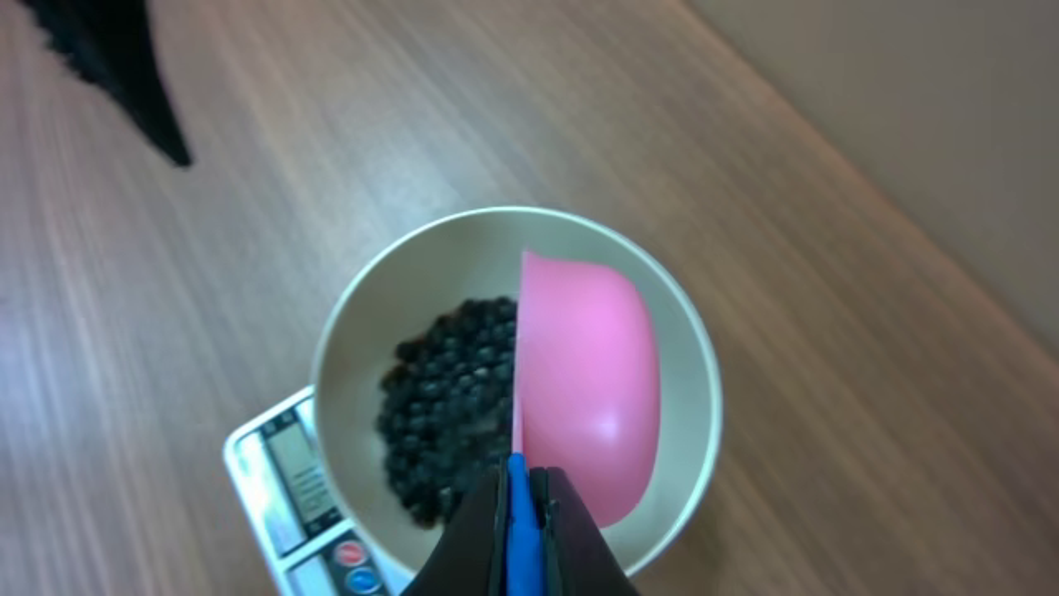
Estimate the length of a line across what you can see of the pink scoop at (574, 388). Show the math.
Physical size ≈ 3.5 cm
Edges: (514, 387), (658, 391)
Size in pixels = √((658 - 514)² + (391 - 387)²) = 144 px
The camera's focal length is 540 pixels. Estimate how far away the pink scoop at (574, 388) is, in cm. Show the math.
Depth = focal length · physical size / size in pixels = 540 · 3.5 / 144 = 13.1 cm
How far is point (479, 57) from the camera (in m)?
0.441
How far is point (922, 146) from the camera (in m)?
0.371
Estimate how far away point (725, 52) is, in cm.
46.0
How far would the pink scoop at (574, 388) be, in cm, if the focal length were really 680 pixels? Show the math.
Depth = focal length · physical size / size in pixels = 680 · 3.5 / 144 = 16.5 cm
